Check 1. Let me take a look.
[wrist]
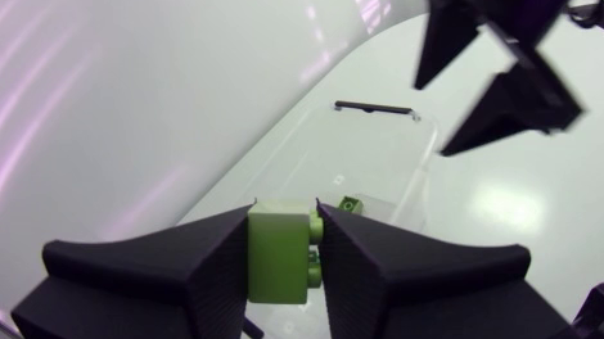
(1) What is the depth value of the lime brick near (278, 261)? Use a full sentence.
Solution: Looking through the camera, the lime brick near (278, 261) is about 3.6 inches away.
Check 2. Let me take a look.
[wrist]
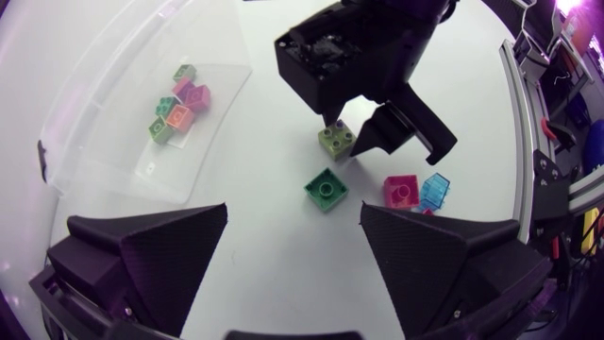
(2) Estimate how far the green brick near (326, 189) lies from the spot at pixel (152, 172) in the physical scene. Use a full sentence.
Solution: The distance separating the spot at pixel (152, 172) and the green brick near (326, 189) is roughly 9.9 inches.
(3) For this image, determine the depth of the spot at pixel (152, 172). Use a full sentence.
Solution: Measured from the camera, the spot at pixel (152, 172) is 10.6 inches away.
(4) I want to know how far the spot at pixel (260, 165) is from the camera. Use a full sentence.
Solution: The camera is separated from the spot at pixel (260, 165) by 9.6 inches.
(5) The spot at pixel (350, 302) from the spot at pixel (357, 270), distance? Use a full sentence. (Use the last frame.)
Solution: As the crow flies, the spot at pixel (350, 302) to the spot at pixel (357, 270) is 1.4 inches.
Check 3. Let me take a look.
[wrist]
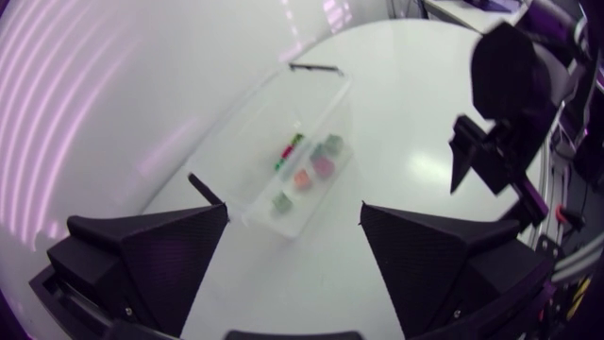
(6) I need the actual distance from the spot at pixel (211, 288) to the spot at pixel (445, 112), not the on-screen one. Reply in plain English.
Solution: Straight-line distance, the spot at pixel (211, 288) to the spot at pixel (445, 112): 25.8 inches.
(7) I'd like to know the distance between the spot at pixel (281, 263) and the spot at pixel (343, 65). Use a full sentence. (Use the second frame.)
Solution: The spot at pixel (281, 263) and the spot at pixel (343, 65) sit about 7.4 inches from each other.
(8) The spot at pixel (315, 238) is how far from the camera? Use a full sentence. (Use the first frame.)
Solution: The spot at pixel (315, 238) is at a depth of 3.9 inches.
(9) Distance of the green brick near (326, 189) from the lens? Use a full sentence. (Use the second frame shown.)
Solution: The distance from the camera to the green brick near (326, 189) is 8.1 inches.
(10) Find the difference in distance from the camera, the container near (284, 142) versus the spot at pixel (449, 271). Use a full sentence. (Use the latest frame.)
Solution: With the spot at pixel (449, 271) set to zero depth, the container near (284, 142) sits at 17.8 inches.
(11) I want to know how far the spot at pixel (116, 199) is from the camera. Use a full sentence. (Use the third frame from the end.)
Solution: Measured from the camera, the spot at pixel (116, 199) is 20.8 inches away.
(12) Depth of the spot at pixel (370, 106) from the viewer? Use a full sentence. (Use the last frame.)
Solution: The range from the camera to the spot at pixel (370, 106) is 19.7 inches.
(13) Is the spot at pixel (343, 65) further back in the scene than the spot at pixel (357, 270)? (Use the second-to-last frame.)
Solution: No.
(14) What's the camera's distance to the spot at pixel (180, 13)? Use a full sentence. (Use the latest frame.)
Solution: The distance from the camera to the spot at pixel (180, 13) is 17.9 inches.
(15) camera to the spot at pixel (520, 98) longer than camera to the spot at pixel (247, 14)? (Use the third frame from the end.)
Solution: No.
